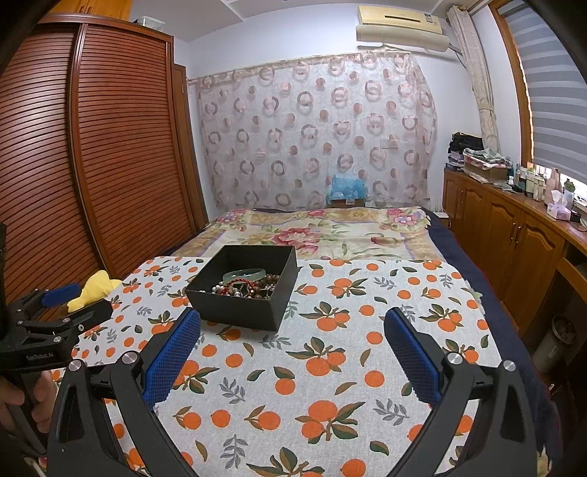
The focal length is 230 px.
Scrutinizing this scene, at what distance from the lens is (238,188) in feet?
7.399

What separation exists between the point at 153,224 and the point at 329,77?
185.7cm

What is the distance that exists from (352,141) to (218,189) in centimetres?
146.5

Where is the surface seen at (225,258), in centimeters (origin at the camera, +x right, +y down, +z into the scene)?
(-11.6, 1.8, 38.2)

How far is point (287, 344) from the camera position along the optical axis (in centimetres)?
25.6

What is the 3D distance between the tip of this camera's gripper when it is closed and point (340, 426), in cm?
13.8

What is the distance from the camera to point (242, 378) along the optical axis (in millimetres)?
216

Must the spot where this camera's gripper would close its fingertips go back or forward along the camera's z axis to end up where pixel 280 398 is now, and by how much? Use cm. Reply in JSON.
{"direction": "forward", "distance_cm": 6.3}

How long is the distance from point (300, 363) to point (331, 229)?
106.7 centimetres

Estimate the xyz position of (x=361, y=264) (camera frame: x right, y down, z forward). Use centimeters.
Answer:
(12.0, 2.9, 37.6)

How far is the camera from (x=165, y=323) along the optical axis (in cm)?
30.0

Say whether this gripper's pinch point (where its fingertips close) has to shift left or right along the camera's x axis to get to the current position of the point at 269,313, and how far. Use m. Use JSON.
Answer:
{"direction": "left", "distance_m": 0.028}

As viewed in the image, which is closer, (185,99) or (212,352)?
(212,352)

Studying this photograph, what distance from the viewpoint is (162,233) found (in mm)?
1122

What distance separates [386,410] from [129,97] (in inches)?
55.45

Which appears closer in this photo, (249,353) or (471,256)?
(249,353)

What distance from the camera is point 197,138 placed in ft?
6.667

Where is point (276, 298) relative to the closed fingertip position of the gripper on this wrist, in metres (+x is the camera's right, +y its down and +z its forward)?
(-0.020, 0.025, 0.140)

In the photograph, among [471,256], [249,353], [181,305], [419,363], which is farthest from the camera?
[471,256]

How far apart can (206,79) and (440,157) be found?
247.4 centimetres

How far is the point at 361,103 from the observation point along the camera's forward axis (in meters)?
1.662

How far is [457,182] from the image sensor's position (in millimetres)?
1517

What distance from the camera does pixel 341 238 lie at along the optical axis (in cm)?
113.7

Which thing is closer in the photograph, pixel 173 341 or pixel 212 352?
pixel 173 341

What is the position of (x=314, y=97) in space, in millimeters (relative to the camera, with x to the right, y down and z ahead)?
(203, -1366, 1719)

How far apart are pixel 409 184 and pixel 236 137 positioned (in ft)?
5.683

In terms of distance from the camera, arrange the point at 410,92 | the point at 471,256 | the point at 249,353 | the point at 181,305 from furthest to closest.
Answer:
the point at 410,92, the point at 471,256, the point at 181,305, the point at 249,353
